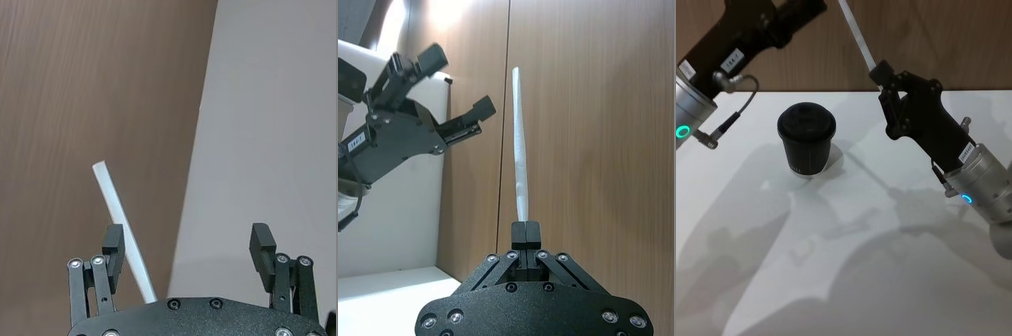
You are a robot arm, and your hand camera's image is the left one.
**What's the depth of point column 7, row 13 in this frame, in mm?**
368

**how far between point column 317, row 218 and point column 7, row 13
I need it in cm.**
54.1

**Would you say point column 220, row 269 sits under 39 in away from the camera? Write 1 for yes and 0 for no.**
1

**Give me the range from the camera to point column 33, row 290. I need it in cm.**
44.0

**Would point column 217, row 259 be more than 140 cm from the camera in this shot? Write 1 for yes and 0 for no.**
0

